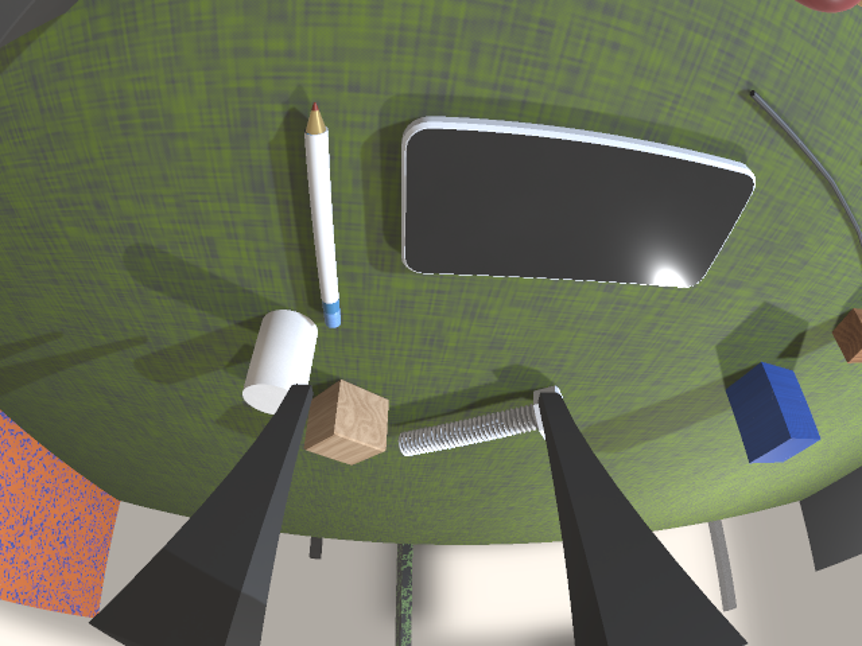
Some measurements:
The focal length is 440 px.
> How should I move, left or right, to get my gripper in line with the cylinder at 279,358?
left
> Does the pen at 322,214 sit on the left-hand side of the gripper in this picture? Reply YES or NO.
YES
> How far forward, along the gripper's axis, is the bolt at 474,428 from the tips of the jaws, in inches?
4.5 in
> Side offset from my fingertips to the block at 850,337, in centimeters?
32.7 cm to the right
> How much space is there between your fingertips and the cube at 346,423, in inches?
6.2 in
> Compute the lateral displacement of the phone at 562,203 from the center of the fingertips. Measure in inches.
2.1 in to the right
